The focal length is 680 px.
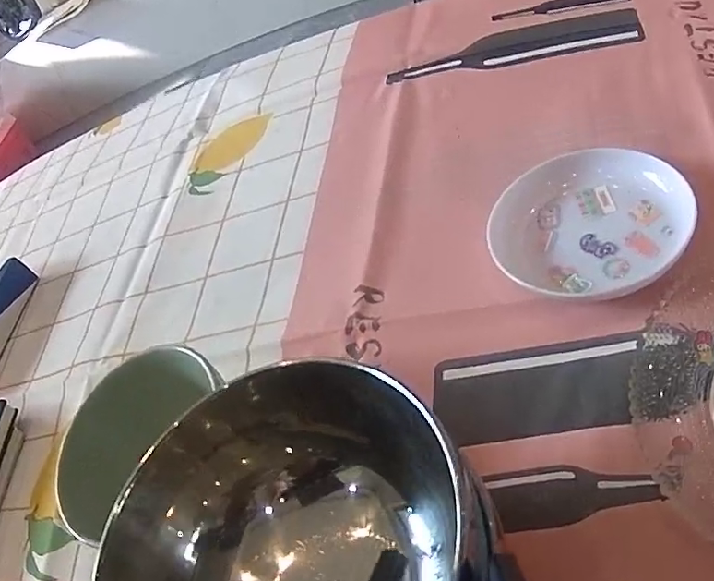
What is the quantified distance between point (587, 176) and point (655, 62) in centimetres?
11.2

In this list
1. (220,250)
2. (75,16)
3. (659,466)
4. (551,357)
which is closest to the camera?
(659,466)

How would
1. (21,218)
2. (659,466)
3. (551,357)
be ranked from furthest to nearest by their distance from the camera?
(21,218), (551,357), (659,466)

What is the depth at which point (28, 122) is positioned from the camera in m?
1.85

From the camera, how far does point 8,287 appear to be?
500 mm

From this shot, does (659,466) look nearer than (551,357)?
Yes

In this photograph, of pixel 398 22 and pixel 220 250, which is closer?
pixel 220 250

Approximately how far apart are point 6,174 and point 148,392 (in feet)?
5.67

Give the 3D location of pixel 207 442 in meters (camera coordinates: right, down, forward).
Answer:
(-0.045, 0.043, 0.198)

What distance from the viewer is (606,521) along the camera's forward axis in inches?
8.97

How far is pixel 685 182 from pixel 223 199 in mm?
295

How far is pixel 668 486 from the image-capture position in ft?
0.73

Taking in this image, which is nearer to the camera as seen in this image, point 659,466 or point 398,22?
point 659,466

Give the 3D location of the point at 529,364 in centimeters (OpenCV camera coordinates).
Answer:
(7.2, 3.0, 28.4)

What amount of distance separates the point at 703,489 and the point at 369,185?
255 millimetres

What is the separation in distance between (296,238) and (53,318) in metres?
0.21

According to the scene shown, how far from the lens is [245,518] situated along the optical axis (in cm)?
19.7

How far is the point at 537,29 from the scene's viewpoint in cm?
43.7

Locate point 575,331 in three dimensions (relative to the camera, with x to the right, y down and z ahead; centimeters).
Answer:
(9.2, 1.6, 28.4)

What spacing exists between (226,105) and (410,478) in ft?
1.44

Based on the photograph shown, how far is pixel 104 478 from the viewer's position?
307 mm

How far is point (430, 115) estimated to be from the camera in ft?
1.38

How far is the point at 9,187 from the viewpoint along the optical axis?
69.2 centimetres
